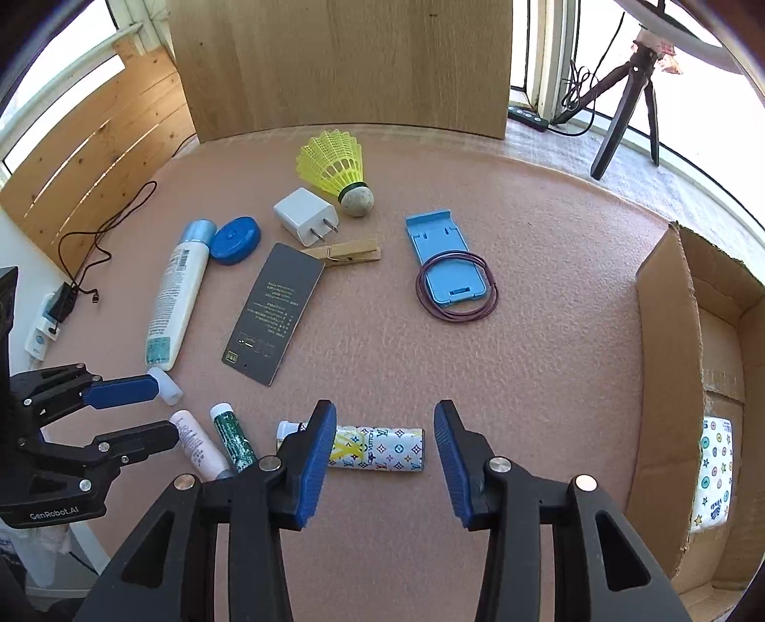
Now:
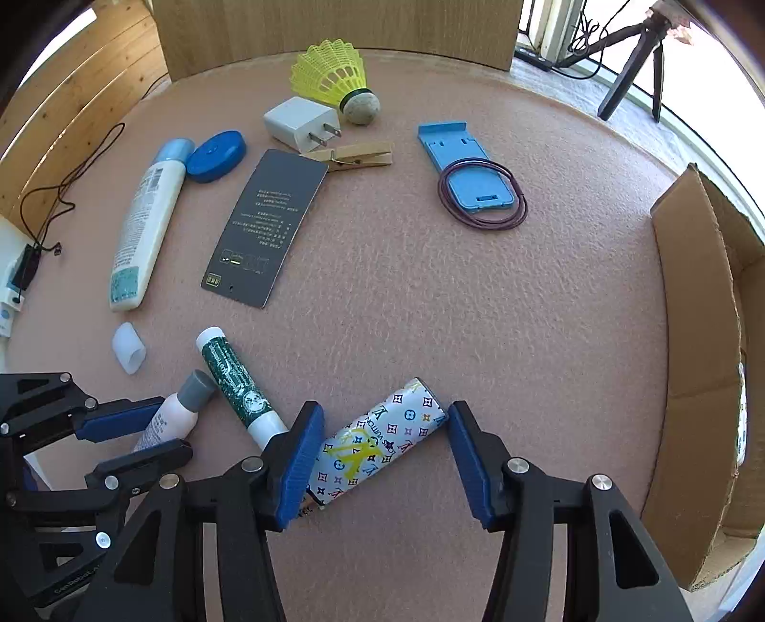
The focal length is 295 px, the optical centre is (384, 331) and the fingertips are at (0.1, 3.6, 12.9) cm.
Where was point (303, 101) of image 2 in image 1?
[307, 194]
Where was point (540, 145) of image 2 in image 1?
[522, 224]
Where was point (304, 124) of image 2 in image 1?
[306, 220]
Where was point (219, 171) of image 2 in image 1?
[237, 256]
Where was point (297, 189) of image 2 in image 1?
[298, 285]
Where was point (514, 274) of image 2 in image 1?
[478, 363]
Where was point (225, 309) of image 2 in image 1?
[240, 384]
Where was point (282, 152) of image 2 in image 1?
[288, 247]
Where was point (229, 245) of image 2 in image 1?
[244, 329]
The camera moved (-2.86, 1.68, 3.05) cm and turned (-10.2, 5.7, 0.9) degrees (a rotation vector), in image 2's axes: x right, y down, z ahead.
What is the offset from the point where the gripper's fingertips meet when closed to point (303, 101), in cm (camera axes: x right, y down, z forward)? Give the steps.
Same point in image 1: (307, 194)
Lens distortion: too large to triangulate
Depth ≈ 15.8 cm
Right of the camera ≈ -5.8 cm
Down from the camera ≈ -16.5 cm
From the fingertips = (right, down, depth) − fingertips = (-5.8, -16.5, 15.8) − (0.1, 3.6, 12.9) = (-5.9, -20.1, 2.9) cm
Between the fingers? no
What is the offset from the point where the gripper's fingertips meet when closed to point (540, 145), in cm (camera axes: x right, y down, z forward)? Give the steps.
Same point in image 1: (522, 224)
Lens distortion: too large to triangulate
Depth ≈ 16.5 cm
Right of the camera ≈ 11.7 cm
Down from the camera ≈ -13.9 cm
From the fingertips = (right, down, depth) − fingertips = (11.7, -13.9, 16.5) − (0.1, 3.6, 12.9) = (11.6, -17.5, 3.6) cm
Between the fingers? no
